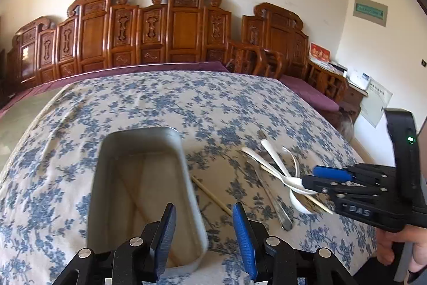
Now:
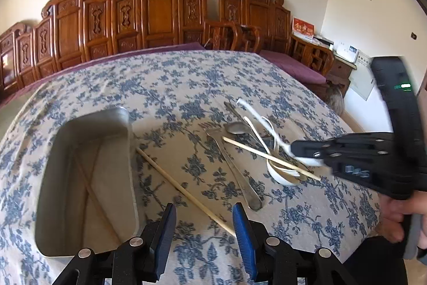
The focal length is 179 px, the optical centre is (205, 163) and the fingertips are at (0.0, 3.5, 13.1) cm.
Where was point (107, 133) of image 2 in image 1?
[150, 149]
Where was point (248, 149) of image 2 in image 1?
[279, 177]
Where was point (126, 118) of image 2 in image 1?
[177, 140]
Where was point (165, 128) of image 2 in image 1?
[207, 151]
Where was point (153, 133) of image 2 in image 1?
[196, 155]
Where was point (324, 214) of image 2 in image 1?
[338, 235]
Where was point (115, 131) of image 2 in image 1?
[159, 149]
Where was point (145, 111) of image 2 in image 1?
[185, 131]
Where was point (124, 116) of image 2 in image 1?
[173, 137]
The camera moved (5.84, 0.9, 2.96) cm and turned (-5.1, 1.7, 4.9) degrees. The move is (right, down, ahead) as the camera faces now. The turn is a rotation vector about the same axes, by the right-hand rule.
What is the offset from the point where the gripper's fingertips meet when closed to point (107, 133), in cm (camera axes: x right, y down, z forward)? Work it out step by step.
Match in image 1: (150, 149)
Lens distortion: too large to triangulate
Depth ≈ 26.1 cm
Right of the camera ≈ -16.2 cm
Down from the camera ≈ -5.0 cm
From the fingertips = (right, down, depth) − fingertips = (-16.2, -5.0, 26.1) − (0.0, 3.5, 13.1) = (-16.2, -8.5, 13.0) cm
Is that point where the fingertips would close? no
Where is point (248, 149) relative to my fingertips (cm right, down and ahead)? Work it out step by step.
Match in image 1: (279, 177)
Lens distortion: too large to triangulate
Depth ≈ 26.7 cm
Right of the camera ≈ 6.6 cm
Down from the camera ≈ -2.1 cm
From the fingertips = (right, down, depth) − fingertips = (6.6, -2.1, 26.7) − (0.0, 3.5, 13.1) = (6.6, -5.6, 13.6) cm
Is that point where the fingertips would close? no
